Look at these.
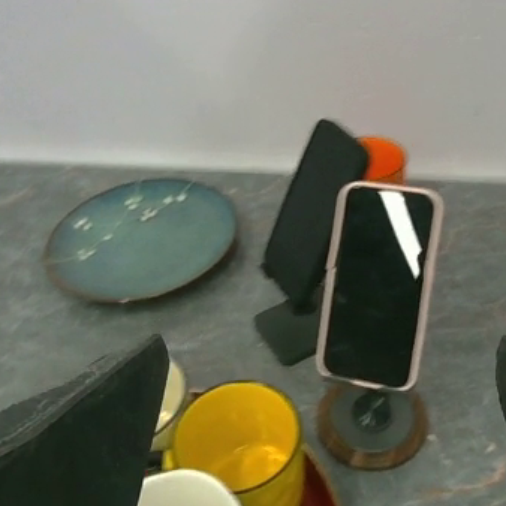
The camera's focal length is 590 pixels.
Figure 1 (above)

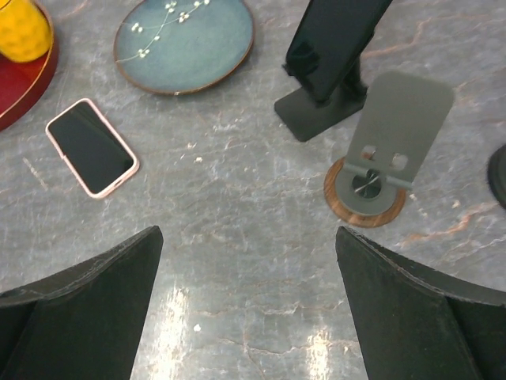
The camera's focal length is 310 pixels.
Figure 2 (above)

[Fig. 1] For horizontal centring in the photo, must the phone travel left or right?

left

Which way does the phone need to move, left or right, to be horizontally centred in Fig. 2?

right

